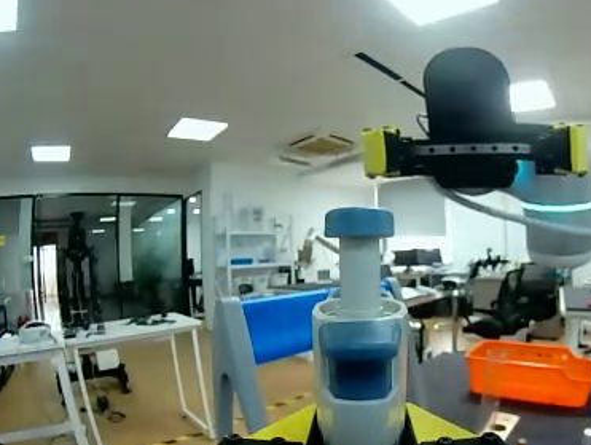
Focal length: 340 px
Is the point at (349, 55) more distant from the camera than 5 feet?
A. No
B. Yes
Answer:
B. Yes
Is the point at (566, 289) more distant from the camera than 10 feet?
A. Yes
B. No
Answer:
B. No
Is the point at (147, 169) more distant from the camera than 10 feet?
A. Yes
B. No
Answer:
A. Yes
